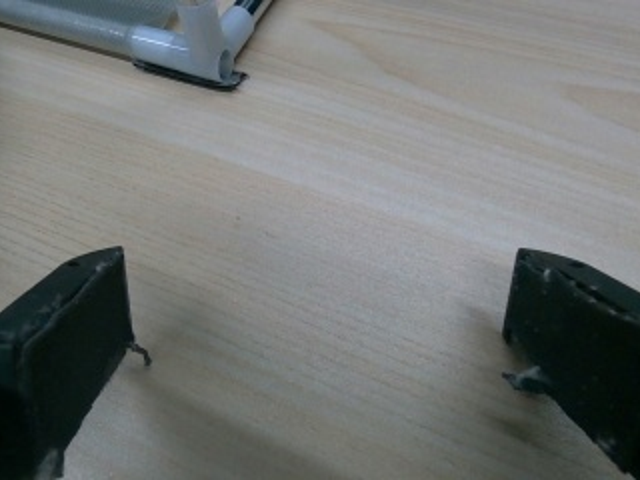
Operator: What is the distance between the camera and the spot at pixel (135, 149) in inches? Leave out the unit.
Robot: 5.1
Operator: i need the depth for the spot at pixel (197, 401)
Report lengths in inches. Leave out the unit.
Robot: 3.8
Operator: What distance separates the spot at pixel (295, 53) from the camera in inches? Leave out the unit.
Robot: 6.0
